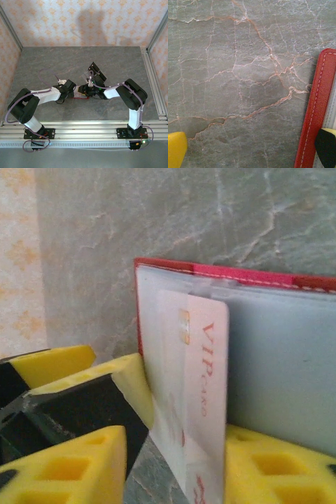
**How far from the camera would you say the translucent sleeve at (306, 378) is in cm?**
6.9

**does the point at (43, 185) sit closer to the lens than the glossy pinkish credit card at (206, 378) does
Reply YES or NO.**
NO

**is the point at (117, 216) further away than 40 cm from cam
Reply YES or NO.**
NO

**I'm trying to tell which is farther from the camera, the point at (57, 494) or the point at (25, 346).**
point at (25, 346)

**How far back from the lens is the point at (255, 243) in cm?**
9.0

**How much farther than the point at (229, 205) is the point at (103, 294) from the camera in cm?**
12.9

